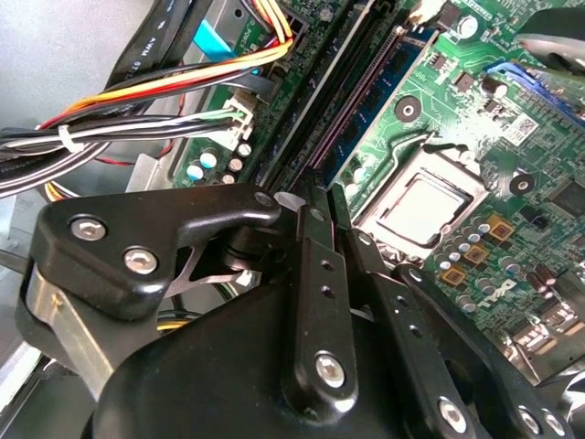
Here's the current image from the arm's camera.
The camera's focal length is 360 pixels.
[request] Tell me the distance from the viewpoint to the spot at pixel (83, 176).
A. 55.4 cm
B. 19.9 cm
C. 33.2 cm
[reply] B
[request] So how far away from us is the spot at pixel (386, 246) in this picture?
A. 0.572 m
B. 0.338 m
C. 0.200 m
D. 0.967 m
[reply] C
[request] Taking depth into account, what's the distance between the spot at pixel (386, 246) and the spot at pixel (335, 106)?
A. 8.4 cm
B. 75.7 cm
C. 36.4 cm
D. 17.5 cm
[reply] A
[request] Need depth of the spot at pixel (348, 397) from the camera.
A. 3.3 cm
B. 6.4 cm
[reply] B
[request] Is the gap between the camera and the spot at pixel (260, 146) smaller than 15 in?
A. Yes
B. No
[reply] A
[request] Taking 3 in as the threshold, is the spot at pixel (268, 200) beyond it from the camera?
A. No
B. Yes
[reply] B
